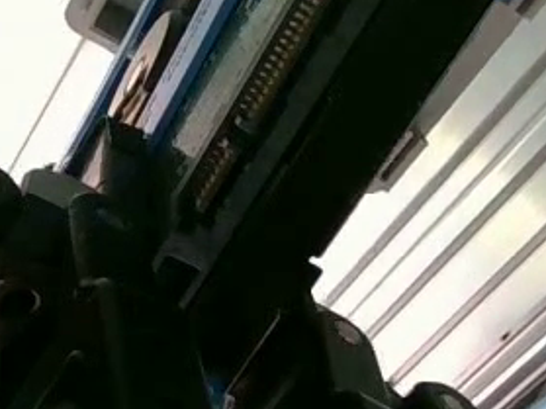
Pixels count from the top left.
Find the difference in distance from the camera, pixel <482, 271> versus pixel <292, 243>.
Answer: 0.405 metres
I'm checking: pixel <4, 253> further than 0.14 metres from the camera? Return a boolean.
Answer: false
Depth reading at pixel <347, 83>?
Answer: 0.110 metres
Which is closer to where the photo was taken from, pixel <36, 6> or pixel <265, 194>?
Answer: pixel <265, 194>
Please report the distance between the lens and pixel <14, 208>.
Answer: 0.107 metres
